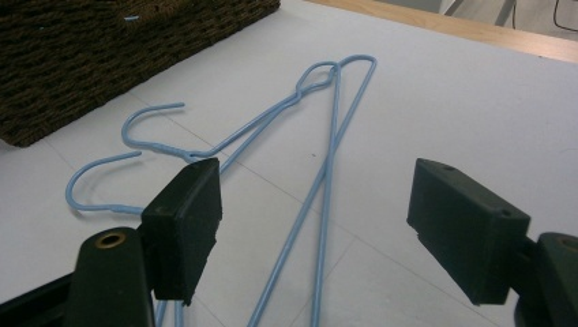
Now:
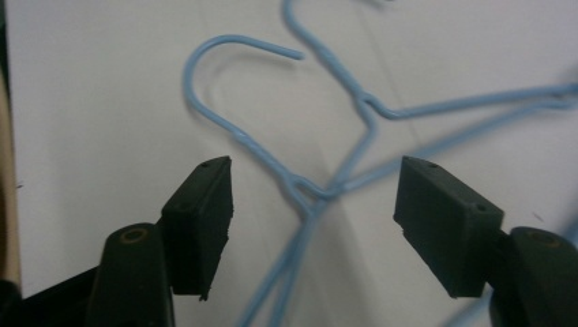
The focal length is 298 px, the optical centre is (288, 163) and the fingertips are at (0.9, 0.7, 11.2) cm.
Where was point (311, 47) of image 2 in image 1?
[147, 147]
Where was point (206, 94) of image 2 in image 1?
[88, 202]
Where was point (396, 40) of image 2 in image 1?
[197, 121]
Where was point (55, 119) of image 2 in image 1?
out of view
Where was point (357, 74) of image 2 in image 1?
[181, 146]
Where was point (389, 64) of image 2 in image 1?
[197, 133]
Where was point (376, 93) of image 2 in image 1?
[195, 148]
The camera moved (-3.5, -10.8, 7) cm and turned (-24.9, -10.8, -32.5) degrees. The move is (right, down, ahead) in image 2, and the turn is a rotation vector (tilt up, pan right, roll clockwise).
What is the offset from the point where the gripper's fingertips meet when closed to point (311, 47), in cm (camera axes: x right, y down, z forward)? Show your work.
Same point in image 1: (147, 147)
Lens distortion: small
Without the rotation = (147, 147) rotated by (24.9, 10.8, 32.5) degrees = (262, -53)
Disparity in y = -53 - 47 = -100 px
Pixels from centre = -53 - 163 = -216 px
Depth = (focal length * move down - pixels from centre * move ahead) / disparity = (298 * (-10.8) - (-216) * 7) / (-100) = (-3218.4 - (-1512)) / (-100) = -1706.4 / (-100) = 17.1 cm
Right of the camera = (x - centre x) * depth / focal length = (311 - 288) * 17.1 / 298 = 1.3 cm
Down from the camera = (y - centre y) * depth / focal length = (47 - 163) * 17.1 / 298 = -6.7 cm
From the fingertips = (right, down, depth) - fingertips = (1.3, -6.7, 17.1) - (0.9, 0.7, 11.2) = (0.4, -7.4, 5.9) cm
Would the fingertips close on that exact spot? no
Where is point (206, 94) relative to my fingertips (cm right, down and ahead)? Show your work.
Same point in image 1: (88, 202)
Lens distortion: small
Without the rotation = (88, 202) rotated by (24.9, 10.8, 32.5) degrees = (189, -24)
Disparity in y = -24 - 94 = -118 px
Pixels from centre = -24 - 163 = -187 px
Depth = (focal length * move down - pixels from centre * move ahead) / disparity = (298 * (-10.8) - (-187) * 7) / (-118) = (-3218.4 - (-1309)) / (-118) = -1909.4 / (-118) = 16.2 cm
Right of the camera = (x - centre x) * depth / focal length = (206 - 288) * 16.2 / 298 = -4.5 cm
Down from the camera = (y - centre y) * depth / focal length = (94 - 163) * 16.2 / 298 = -3.8 cm
From the fingertips = (right, down, depth) - fingertips = (-4.5, -3.8, 16.2) - (0.9, 0.7, 11.2) = (-5.4, -4.5, 5.0) cm
Would the fingertips close on that exact spot? no
